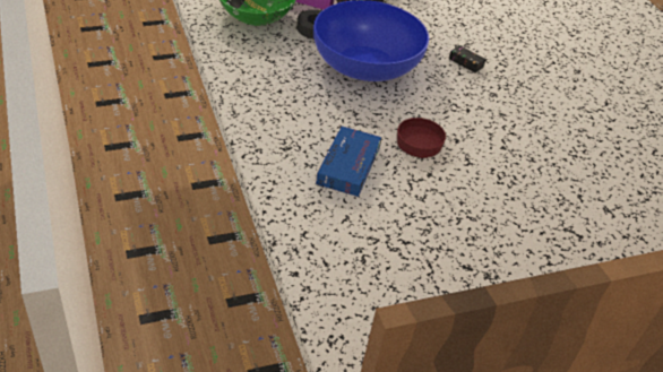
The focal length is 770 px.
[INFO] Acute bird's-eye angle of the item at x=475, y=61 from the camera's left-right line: 41 degrees
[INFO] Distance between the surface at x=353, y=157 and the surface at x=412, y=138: 4.6 inches
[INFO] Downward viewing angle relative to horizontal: 43 degrees
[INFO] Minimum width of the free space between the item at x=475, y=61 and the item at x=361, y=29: 2.4 inches
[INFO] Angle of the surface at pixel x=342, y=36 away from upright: 53 degrees
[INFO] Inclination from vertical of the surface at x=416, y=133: 90 degrees
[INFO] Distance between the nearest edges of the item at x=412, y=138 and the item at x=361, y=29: 3.2 inches
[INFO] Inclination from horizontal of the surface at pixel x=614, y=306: 90 degrees
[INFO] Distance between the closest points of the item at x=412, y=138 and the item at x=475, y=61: 7.2 inches
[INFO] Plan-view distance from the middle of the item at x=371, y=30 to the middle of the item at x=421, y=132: 8.0 inches
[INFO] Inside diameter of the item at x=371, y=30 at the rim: 7.0 inches
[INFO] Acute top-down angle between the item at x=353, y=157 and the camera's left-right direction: 72 degrees
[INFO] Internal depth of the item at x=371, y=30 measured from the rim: 2.3 inches
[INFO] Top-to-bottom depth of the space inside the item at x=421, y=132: 0.6 inches
